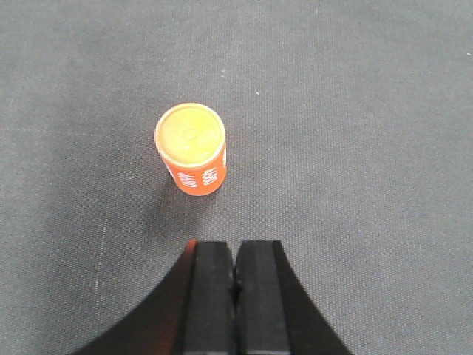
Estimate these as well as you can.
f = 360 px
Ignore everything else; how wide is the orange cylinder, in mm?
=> Close to 44 mm.
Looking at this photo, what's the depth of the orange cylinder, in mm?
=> Depth: 232 mm.
